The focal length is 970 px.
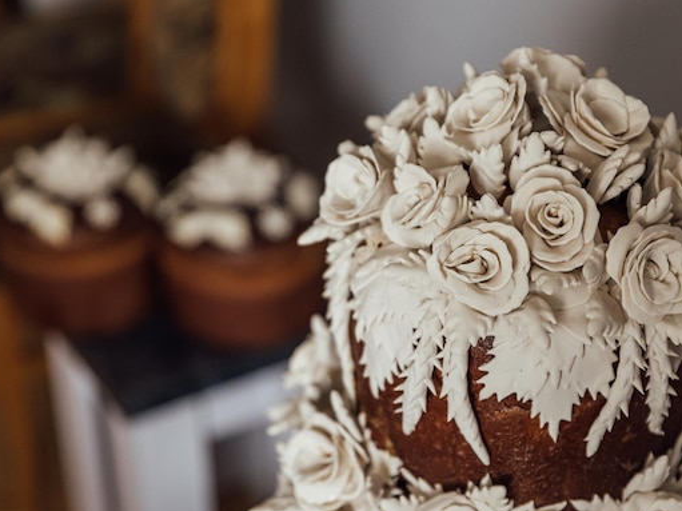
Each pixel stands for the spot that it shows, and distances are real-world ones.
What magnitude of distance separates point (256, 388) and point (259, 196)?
0.97 feet

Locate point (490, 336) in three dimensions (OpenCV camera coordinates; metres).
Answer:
(0.10, 0.05, 0.65)

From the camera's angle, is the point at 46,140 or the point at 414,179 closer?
the point at 414,179

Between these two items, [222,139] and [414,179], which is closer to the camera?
[414,179]

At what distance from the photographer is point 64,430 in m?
1.67

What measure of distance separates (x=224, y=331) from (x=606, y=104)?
870 millimetres

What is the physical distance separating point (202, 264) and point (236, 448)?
0.62 metres

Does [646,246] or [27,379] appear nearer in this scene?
[646,246]

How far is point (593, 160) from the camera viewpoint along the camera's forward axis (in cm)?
67

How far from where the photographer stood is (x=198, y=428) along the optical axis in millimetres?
1449

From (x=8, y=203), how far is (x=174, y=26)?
1.74ft

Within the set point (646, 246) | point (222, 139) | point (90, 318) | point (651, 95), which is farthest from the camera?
point (222, 139)

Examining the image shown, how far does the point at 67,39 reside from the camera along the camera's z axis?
201 cm

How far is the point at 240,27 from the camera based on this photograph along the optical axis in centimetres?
171

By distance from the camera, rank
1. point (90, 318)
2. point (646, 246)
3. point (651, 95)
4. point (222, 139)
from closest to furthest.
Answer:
1. point (646, 246)
2. point (651, 95)
3. point (90, 318)
4. point (222, 139)

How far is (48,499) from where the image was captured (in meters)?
1.97

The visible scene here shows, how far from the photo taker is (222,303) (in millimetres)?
1407

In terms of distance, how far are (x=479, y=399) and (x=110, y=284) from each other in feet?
2.96

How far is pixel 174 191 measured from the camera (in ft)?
4.88

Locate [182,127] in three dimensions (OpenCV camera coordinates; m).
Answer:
(-0.31, -0.25, 1.90)

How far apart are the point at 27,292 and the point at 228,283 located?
0.34 m

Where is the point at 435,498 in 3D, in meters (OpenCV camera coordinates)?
(0.07, 0.18, 0.71)

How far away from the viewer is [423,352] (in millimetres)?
660
